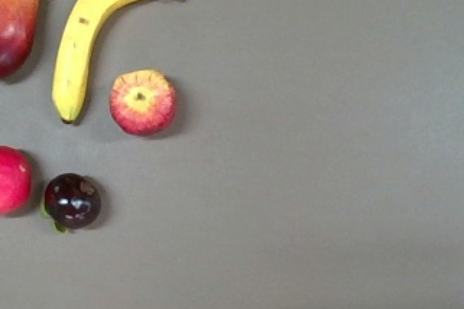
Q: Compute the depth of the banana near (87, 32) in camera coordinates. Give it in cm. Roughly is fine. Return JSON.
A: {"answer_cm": 59}
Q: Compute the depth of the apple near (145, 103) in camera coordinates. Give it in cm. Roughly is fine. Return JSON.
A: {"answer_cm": 57}
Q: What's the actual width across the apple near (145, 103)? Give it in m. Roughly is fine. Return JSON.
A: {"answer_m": 0.07}
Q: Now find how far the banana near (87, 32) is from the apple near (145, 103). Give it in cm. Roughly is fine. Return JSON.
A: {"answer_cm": 10}
